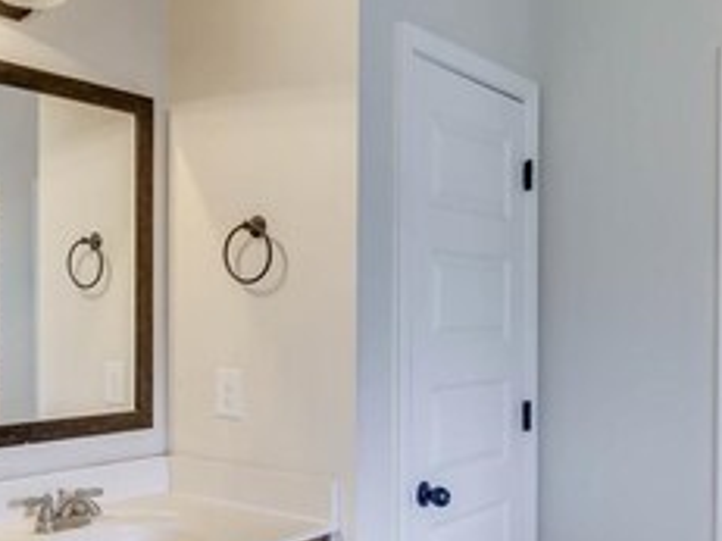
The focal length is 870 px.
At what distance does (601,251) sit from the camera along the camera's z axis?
289 centimetres

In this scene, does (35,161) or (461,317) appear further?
(461,317)

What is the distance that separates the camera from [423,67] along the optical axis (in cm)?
237

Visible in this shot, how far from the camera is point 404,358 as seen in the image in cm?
224

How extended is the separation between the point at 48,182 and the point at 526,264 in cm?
149

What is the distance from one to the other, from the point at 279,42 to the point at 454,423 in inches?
43.4

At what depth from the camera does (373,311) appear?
6.97 ft

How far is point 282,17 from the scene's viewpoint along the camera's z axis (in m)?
2.24

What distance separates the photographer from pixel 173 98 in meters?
2.42

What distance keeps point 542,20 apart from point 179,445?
173cm

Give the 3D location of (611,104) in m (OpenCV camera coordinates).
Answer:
(0.68, -0.47, 2.91)

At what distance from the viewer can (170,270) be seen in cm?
240

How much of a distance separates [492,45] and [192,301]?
1.14 m

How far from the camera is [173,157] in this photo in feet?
7.95

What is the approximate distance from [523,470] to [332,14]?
1.52 m

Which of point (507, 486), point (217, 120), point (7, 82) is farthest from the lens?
point (507, 486)

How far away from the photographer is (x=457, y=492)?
2.50 metres

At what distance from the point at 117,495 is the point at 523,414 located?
1.30m

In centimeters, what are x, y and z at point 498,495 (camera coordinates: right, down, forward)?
(37, 67, 272)

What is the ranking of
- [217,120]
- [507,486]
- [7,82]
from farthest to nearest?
[507,486] > [217,120] > [7,82]

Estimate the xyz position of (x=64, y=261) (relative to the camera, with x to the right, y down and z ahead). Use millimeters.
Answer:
(-760, -27, 2143)

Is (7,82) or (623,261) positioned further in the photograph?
(623,261)

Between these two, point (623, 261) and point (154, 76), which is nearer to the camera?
point (154, 76)
